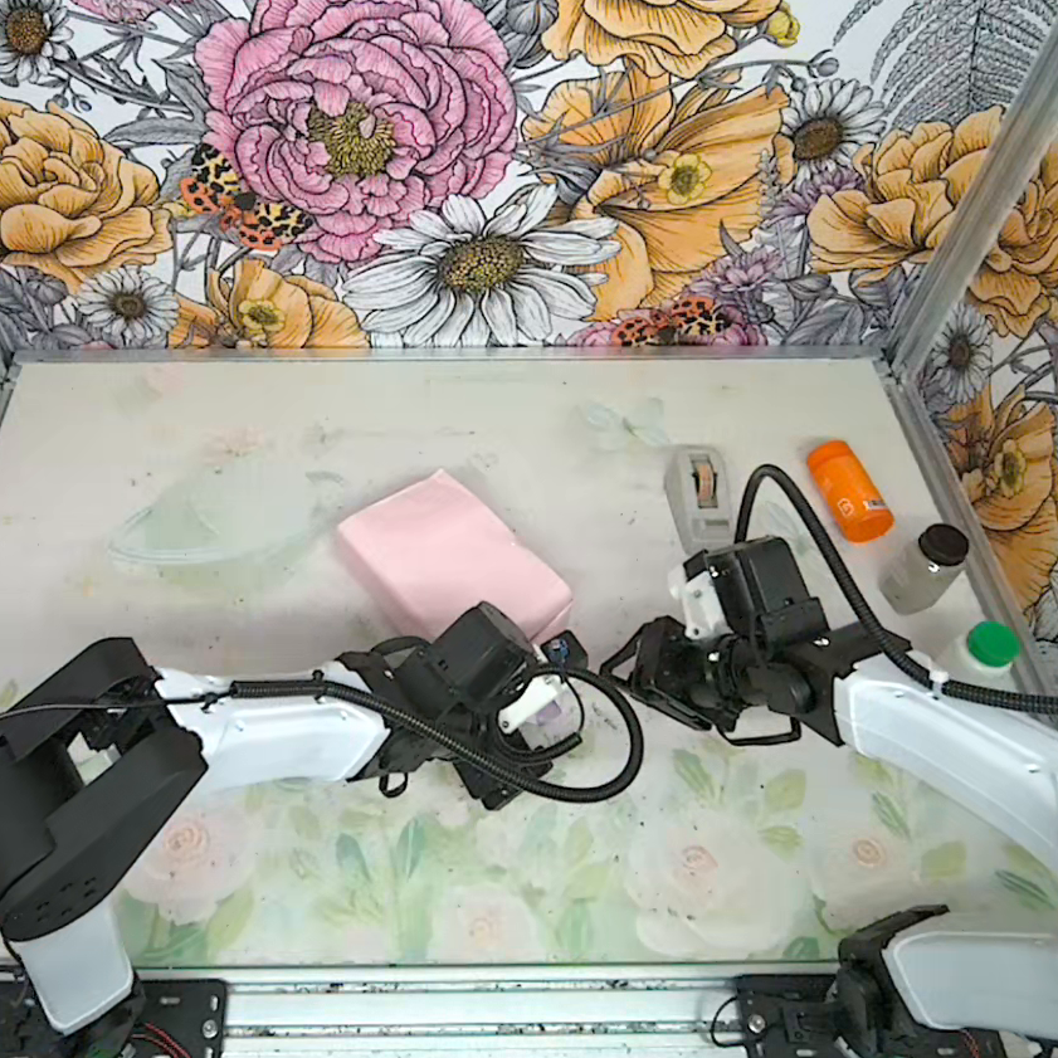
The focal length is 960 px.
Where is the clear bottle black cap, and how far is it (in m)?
(942, 544), 0.923 m
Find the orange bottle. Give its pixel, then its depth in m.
(861, 512), 1.032 m
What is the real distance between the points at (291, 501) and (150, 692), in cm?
59.7
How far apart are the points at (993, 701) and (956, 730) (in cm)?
2.6
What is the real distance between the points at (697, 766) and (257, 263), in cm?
75.5
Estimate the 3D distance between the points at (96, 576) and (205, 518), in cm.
13.1
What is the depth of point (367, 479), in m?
1.12
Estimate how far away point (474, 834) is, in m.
0.85
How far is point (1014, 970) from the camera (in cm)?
54.2
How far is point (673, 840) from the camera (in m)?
0.85
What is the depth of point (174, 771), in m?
0.46
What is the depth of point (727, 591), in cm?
73.7
